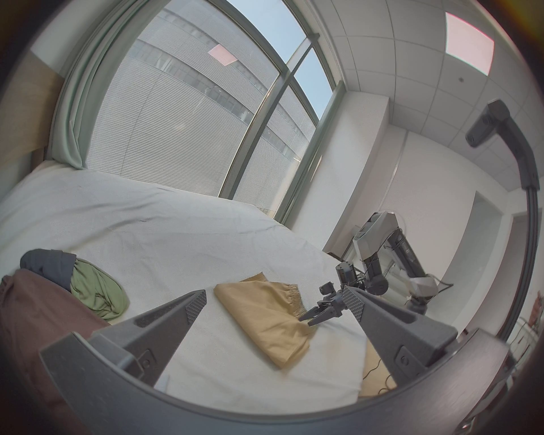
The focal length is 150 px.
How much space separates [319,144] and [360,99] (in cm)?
118.1

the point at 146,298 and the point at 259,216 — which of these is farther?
the point at 259,216

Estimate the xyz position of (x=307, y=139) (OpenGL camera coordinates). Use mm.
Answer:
(583, 1268, -2183)

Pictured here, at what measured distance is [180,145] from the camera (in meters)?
1.03

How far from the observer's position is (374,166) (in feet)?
7.50

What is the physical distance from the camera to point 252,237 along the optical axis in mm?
846

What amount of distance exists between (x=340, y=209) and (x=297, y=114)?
1484mm

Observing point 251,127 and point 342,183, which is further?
point 342,183

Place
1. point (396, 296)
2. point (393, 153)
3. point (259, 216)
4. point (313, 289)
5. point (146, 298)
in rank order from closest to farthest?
point (146, 298) → point (313, 289) → point (259, 216) → point (396, 296) → point (393, 153)

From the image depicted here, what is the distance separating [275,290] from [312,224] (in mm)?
1879

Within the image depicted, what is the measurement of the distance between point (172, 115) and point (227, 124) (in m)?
0.52

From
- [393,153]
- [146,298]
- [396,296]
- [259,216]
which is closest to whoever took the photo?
[146,298]

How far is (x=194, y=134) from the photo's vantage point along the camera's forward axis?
107.8 centimetres

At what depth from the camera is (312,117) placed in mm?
2004

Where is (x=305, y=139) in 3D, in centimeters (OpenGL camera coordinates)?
(53.4, 124.0, -213.9)

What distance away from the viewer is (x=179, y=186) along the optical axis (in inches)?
46.55

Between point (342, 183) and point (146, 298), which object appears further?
point (342, 183)

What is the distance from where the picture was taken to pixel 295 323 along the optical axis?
33.9 centimetres

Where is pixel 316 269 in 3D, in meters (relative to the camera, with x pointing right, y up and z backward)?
(0.262, -0.300, -0.805)

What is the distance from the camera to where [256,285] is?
39.7 centimetres

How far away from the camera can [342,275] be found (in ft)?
1.26

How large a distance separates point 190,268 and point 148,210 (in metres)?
0.39

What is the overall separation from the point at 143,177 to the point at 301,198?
2023mm
